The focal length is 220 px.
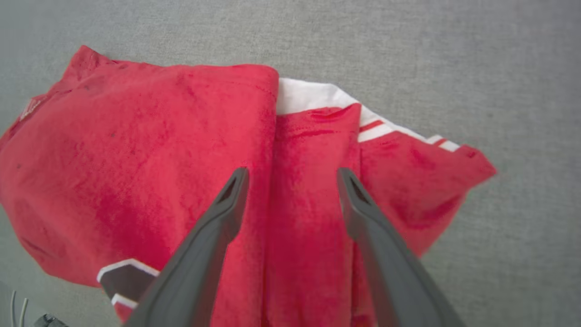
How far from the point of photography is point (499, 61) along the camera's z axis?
13.5cm

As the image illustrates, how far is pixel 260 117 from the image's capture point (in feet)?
0.421

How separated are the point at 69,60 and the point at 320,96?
10.68 inches

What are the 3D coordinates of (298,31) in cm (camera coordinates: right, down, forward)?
(0.7, -9.9, 16.8)

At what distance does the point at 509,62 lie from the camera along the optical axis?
13.4cm

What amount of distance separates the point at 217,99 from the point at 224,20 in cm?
8.9

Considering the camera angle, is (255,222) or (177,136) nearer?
(255,222)

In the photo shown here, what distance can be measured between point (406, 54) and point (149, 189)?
0.623 feet

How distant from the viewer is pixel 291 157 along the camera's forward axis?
135mm

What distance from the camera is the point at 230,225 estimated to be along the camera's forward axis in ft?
0.275

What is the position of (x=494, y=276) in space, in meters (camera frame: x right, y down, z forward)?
(0.112, 0.063, 0.115)

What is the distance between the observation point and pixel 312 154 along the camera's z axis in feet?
0.429

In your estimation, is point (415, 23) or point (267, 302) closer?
point (267, 302)

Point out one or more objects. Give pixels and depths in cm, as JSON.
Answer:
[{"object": "garment", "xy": [136, 159], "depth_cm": 14.7}]

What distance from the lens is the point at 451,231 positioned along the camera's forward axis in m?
0.122

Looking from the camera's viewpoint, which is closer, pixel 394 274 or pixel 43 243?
pixel 394 274

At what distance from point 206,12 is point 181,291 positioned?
8.68 inches

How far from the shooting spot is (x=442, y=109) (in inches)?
5.28
